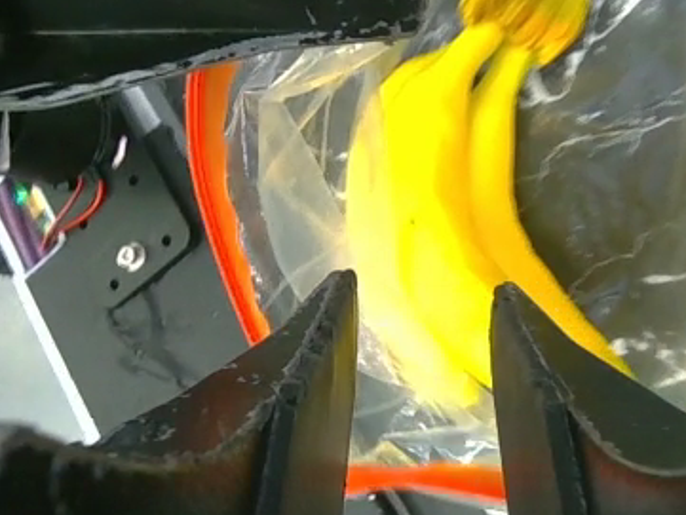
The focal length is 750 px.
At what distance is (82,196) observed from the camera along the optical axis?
1.410ft

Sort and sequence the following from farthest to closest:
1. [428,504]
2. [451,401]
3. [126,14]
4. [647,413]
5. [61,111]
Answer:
[61,111] → [428,504] → [451,401] → [126,14] → [647,413]

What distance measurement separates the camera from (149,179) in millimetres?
412

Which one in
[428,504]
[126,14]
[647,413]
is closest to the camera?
[647,413]

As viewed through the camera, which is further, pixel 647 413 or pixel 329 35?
pixel 329 35

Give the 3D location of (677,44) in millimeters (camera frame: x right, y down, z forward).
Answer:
(146, -92, 305)

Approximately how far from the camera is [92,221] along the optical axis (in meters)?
0.428

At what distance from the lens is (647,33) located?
1.017 feet

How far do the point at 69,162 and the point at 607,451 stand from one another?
1.258 ft

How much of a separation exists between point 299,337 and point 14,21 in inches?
2.81

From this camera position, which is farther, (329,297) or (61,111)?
(61,111)

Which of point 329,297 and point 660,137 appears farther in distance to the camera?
point 660,137

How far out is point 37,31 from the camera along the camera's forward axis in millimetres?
129

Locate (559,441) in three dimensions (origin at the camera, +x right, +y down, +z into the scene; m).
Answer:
(0.022, 0.018, 0.074)

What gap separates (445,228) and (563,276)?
0.269 ft

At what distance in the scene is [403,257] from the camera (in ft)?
0.912

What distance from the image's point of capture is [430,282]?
0.272 metres

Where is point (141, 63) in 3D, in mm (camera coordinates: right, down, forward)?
(-35, -34, 132)

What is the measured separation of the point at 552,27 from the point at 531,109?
44 mm

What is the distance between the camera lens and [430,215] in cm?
27.5

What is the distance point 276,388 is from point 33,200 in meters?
0.405

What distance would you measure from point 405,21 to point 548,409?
8.1 centimetres

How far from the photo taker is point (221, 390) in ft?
0.304
